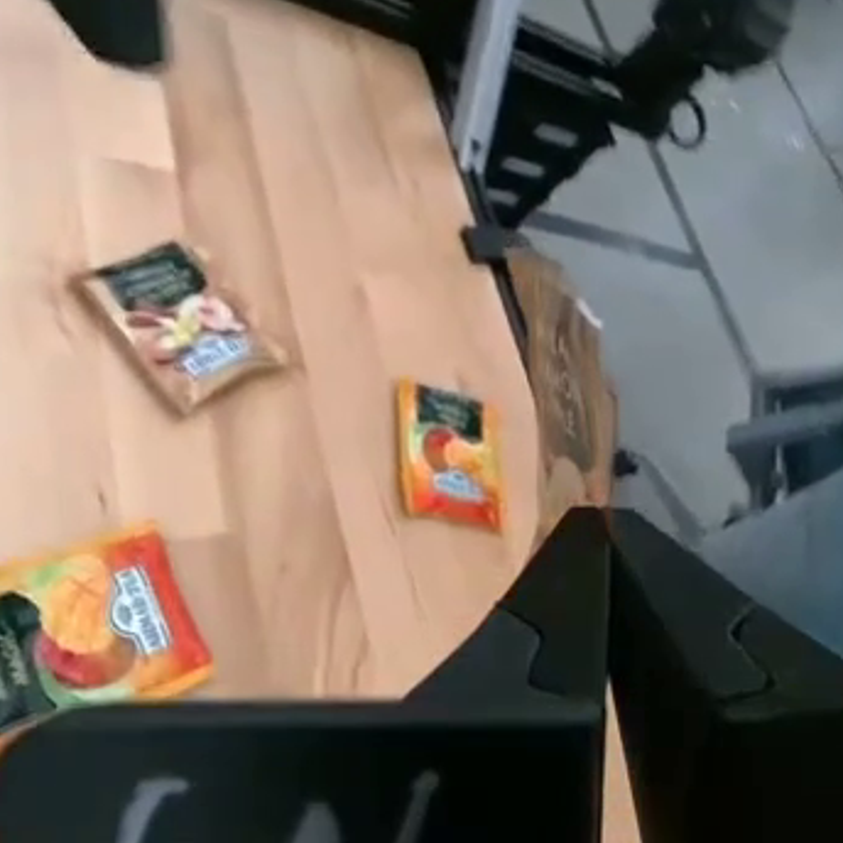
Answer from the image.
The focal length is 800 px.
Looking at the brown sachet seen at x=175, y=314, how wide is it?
7.2cm
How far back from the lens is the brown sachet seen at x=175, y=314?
34.9cm
